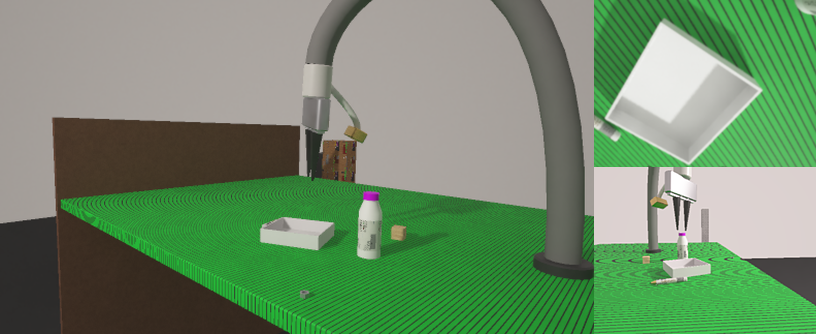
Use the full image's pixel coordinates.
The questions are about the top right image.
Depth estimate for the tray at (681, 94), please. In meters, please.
It's about 0.243m away.

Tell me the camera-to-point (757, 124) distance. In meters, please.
It's 0.272m away.

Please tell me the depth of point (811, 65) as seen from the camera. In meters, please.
It's about 0.244m away.

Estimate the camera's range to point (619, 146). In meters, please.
It's roughly 0.274m from the lens.

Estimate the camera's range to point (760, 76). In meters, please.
Around 0.245m.

